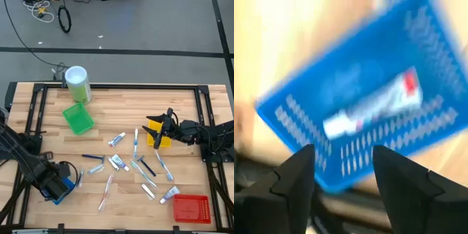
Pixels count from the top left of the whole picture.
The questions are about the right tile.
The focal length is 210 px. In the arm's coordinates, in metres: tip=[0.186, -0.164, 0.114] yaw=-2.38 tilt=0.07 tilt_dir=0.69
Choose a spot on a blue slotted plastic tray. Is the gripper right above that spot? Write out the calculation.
Blue slotted plastic tray: pixel (343, 81)
Spot straight below the gripper: (343, 99)
Gap right in the picture: about 0.000 m
Gap up in the picture: about 0.018 m
Picture right, in the arm's axes = (cos(yaw), sin(yaw)) = (cos(-2.38), sin(-2.38)) = (-0.724, -0.690)
Picture up, in the arm's axes = (-sin(yaw), cos(yaw)) = (0.690, -0.724)
Move = gap right * picture right + gap up * picture up = 0.000 * (-0.724, -0.690) + 0.018 * (0.690, -0.724) = (0.012, -0.013) m
New position = tip + move = (0.186, -0.164) + (0.012, -0.013) = (0.198, -0.177) m
Distance to move = sqrt(0.012^2 + (-0.013)^2) = 0.018 m
Lined up (within 0.02 m)? 0.018 < 0.02, so yes
